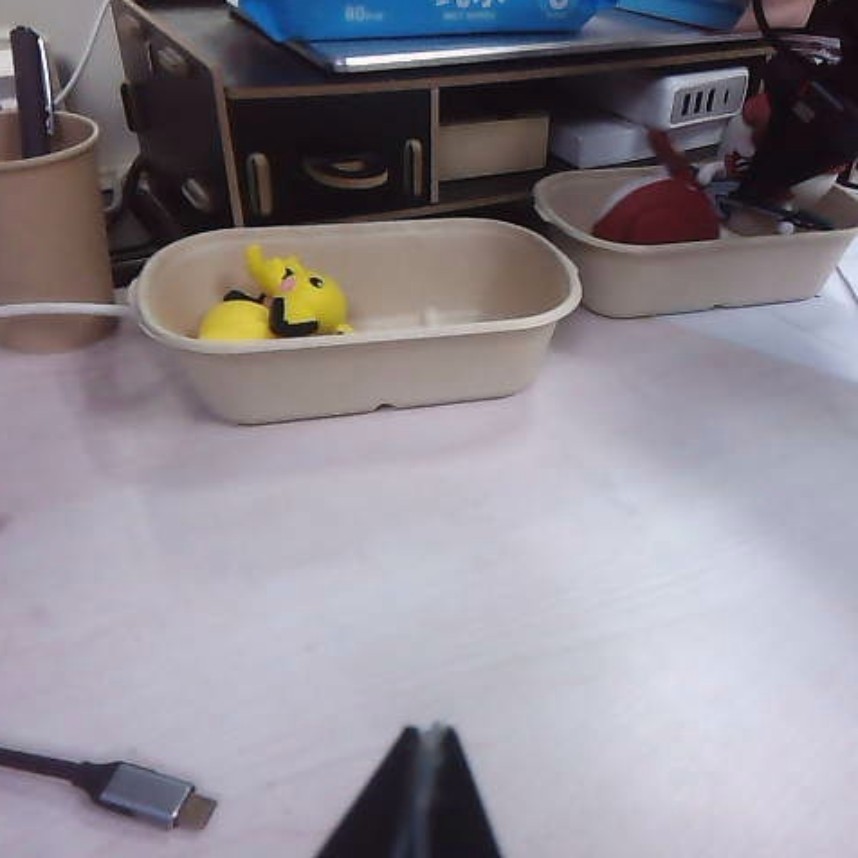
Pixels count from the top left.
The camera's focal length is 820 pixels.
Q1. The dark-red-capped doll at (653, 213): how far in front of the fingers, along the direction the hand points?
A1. Around 34.5 centimetres.

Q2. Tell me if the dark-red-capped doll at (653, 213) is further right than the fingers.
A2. Yep.

